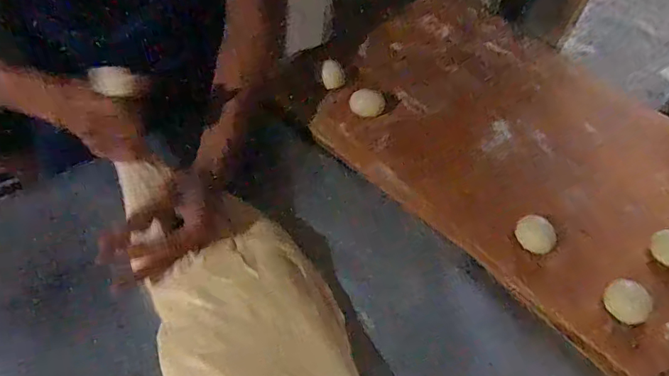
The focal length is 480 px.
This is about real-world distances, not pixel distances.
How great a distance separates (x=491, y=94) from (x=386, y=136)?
0.168m

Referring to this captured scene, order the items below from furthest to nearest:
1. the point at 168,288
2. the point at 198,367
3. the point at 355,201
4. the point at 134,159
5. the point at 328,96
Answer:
the point at 328,96 → the point at 355,201 → the point at 134,159 → the point at 168,288 → the point at 198,367

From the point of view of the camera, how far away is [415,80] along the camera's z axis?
27.79 inches

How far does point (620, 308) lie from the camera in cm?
51.0

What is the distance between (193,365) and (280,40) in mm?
421

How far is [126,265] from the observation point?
49.6 centimetres

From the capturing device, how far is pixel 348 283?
0.526 meters

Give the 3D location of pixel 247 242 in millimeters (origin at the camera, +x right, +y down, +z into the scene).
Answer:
(-89, 56, 496)

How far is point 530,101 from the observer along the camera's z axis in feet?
2.197

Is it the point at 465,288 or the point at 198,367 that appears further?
the point at 465,288

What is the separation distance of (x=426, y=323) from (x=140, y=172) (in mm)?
345

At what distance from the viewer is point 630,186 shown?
2.029 ft

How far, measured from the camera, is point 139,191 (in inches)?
20.43

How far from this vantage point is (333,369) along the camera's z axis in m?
0.433

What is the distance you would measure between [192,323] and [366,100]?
1.253 ft

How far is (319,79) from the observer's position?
673 millimetres

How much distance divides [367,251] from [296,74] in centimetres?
26.8

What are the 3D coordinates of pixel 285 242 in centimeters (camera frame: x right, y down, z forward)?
(-5.3, 5.9, 51.8)

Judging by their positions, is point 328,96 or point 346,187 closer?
point 346,187

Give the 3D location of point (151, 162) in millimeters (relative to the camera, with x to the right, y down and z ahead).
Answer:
(-202, -28, 535)

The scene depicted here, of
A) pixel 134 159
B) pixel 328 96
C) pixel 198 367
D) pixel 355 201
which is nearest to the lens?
pixel 198 367

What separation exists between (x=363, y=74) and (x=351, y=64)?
0.024 metres

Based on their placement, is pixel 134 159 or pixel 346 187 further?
pixel 346 187
